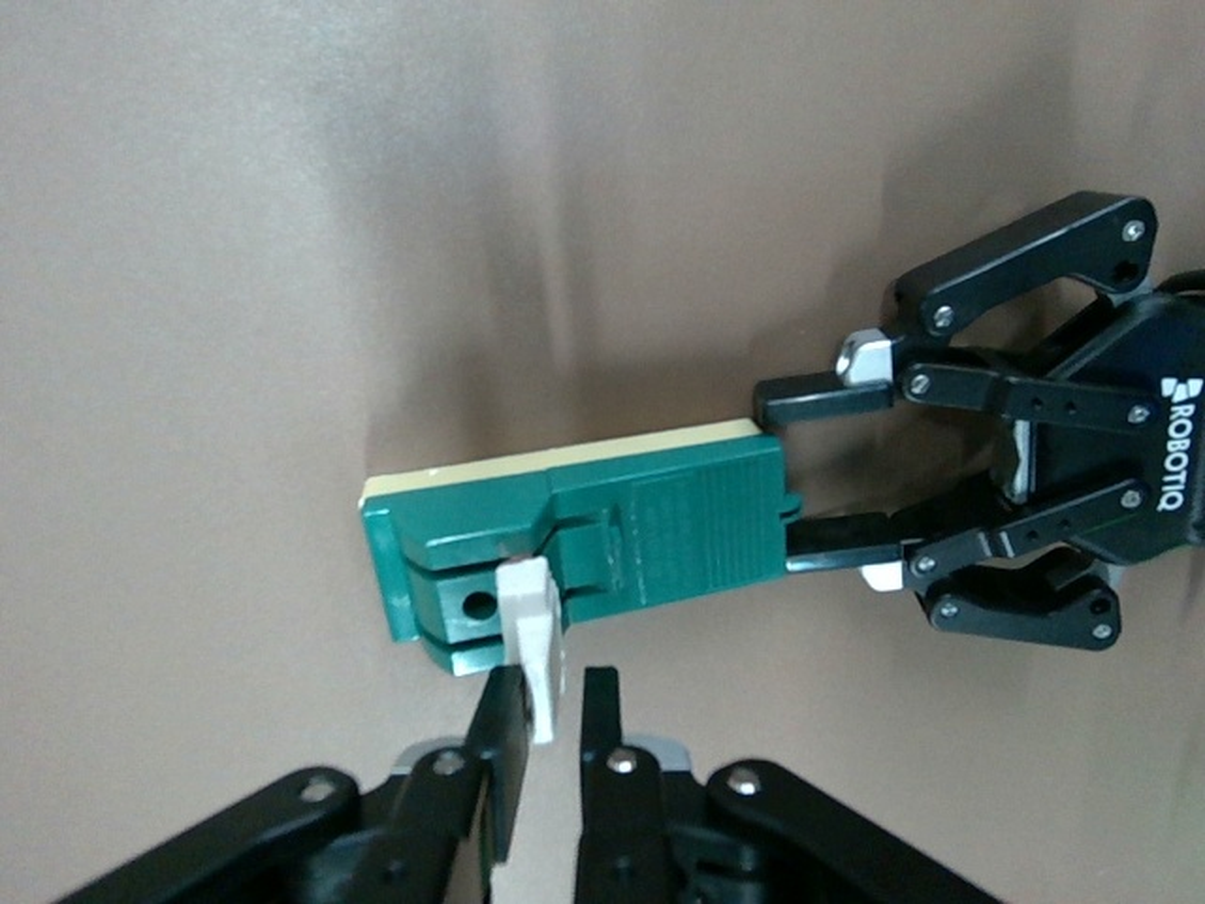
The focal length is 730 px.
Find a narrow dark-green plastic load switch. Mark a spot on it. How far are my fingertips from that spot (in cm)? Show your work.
Where the fingertips would meet: pixel (559, 720), depth ≈ 16.4 cm
Narrow dark-green plastic load switch: pixel (671, 516), depth ≈ 20.4 cm
Forward = object depth - fingertip depth = 20.4 - 16.4 = 4.0 cm
Right of the fingertips ≈ 2.9 cm
Down from the fingertips ≈ -4.2 cm
Distance = √(forward² + right² + down²) = √(4.0² + 2.9² + (-4.2)²) = 6.5 cm
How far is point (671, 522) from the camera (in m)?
0.204
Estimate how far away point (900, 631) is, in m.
0.269
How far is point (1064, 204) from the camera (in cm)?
18.8
